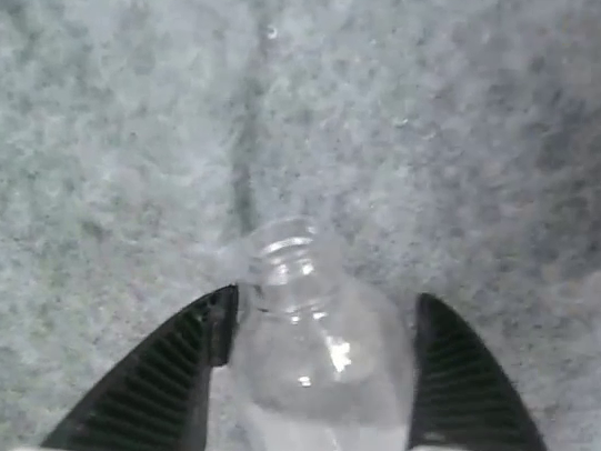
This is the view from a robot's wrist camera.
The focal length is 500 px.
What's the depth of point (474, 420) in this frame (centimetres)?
8.8
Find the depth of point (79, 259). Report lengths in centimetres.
12.6
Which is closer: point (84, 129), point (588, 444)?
point (84, 129)
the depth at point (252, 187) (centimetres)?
12.0
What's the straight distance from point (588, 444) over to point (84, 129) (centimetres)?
17.3
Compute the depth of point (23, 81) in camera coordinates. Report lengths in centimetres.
10.7
